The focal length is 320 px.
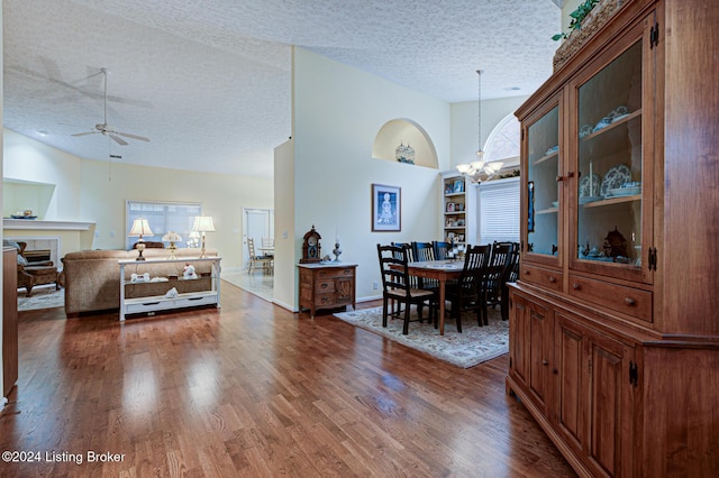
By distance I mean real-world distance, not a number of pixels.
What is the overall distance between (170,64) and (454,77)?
4.30 metres

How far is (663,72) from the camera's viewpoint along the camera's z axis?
1070 mm

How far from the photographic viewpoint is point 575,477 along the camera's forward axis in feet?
4.99

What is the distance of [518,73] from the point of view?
5.05 m

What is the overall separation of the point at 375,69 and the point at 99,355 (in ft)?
17.1

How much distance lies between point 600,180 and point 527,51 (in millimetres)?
3897

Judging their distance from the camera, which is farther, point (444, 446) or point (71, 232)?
point (71, 232)

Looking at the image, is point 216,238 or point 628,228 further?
point 216,238

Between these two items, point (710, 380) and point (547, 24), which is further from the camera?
point (547, 24)

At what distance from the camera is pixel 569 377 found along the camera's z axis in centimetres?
155

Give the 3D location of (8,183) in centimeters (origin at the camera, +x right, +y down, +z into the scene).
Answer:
(-786, -124, 720)

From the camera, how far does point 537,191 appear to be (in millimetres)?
2080

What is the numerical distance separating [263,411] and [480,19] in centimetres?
446

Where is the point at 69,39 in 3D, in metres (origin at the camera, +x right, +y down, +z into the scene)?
(-3.40, -2.33, 3.77)

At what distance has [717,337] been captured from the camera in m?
1.04

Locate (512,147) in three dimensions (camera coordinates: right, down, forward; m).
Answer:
(2.87, -1.71, 6.01)

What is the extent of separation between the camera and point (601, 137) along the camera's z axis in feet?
4.82

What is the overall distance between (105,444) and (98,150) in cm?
821

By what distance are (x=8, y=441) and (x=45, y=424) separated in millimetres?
165

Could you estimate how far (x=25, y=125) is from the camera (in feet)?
20.3

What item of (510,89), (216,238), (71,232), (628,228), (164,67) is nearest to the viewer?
(628,228)

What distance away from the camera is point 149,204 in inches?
357

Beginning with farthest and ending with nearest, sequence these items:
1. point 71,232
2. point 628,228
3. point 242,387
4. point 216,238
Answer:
point 216,238 → point 71,232 → point 242,387 → point 628,228
